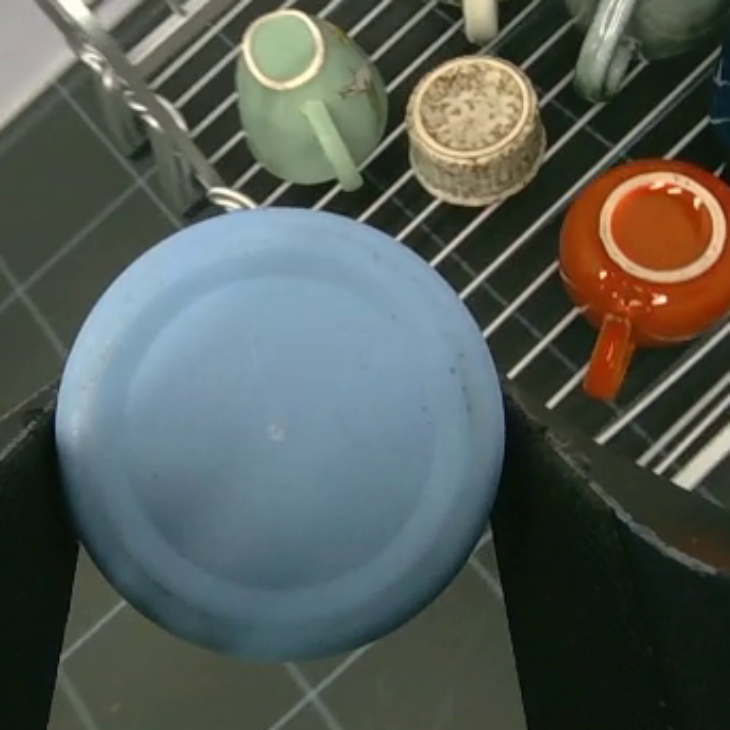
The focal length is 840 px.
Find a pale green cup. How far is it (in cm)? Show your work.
Pixel: (309, 90)
Edge pixels: (282, 177), (333, 25)
Apparent size = sqrt((333 - 282)^2 + (177 - 25)^2) = 160 px
Actual size ≈ 8.4 cm
Distance = focal length * actual size / apparent size = 840 * 8.4 / 160 = 44.1 cm
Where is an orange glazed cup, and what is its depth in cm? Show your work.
Pixel: (658, 235)
Edge pixels: (586, 188), (693, 337)
Apparent size = sqrt((693 - 586)^2 + (337 - 188)^2) = 183 px
Actual size ≈ 7.9 cm
Distance = focal length * actual size / apparent size = 840 * 7.9 / 183 = 36.3 cm
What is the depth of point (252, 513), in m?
0.107
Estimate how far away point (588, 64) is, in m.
0.389
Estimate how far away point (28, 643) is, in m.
0.110
